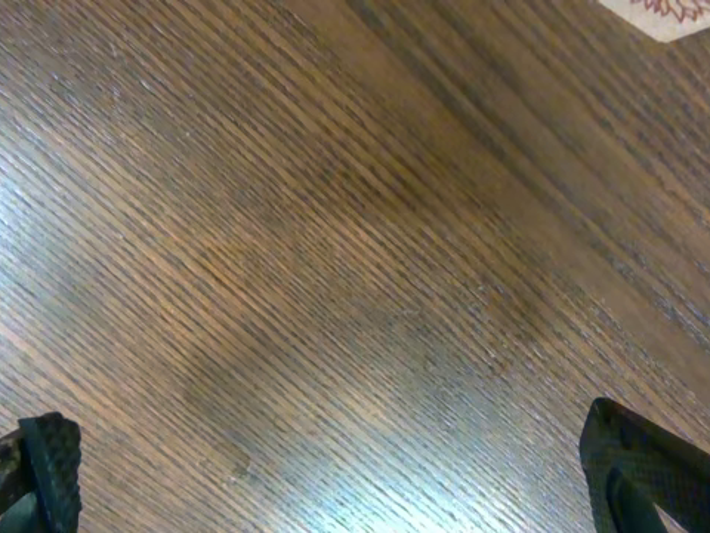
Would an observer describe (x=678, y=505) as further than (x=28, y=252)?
No

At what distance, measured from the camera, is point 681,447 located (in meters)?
0.071

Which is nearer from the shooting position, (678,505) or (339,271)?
(678,505)

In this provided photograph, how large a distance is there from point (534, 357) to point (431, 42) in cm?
7.5

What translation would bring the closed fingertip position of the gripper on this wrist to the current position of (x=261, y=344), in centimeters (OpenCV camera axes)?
(-1.4, -1.5, 1.9)

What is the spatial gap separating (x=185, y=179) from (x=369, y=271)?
46 millimetres

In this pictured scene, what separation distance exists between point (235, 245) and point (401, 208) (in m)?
0.038

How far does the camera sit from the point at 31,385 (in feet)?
0.371

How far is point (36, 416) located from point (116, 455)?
0.87 inches

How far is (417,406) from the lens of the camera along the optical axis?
118 mm

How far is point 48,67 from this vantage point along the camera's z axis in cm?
9.9

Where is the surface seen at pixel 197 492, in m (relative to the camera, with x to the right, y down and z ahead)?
(-0.041, 0.058, 0.120)

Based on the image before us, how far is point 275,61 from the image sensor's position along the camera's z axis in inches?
3.98

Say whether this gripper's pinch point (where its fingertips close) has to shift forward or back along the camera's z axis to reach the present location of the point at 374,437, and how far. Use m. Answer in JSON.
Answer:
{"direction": "forward", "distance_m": 0.025}

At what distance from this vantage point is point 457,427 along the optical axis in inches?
4.71

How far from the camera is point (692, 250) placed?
0.113m

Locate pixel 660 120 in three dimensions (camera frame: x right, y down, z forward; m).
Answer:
(0.065, -0.031, 0.107)

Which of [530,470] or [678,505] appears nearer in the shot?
[678,505]

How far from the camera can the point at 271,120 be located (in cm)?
10.3

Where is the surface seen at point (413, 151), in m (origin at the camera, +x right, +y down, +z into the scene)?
(0.012, -0.025, 0.106)

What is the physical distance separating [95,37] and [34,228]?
0.045 m

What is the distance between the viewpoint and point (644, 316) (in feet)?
0.380

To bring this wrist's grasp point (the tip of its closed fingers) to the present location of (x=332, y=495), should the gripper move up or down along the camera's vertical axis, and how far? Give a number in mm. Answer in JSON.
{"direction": "down", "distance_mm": 24}

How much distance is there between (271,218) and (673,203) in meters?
0.089

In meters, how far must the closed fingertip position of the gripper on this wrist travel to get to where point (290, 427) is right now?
0.025
